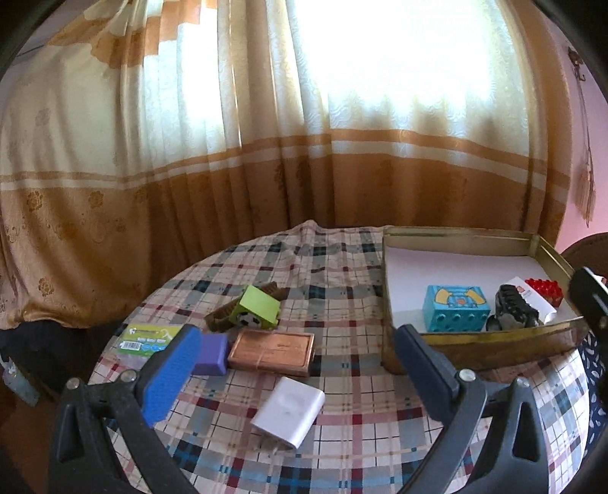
estimated depth of the purple block at <211, 352>: 7.5 inches
more distant of the gold tin tray at <475, 344> / the green box at <260, 305>: the green box
the white power bank at <288, 405> or the green card pack at <148, 336> in front: the white power bank
greater camera distance (the spot at <393, 265>, the copper-coloured case at <271, 347>): the spot at <393, 265>
closer one (the spot at <306, 444>, the blue picture block at <454, 313>): the spot at <306, 444>
the spot at <420, 150> camera range: 17.5 inches
measured depth of the spot at <111, 222>: 31.6 inches
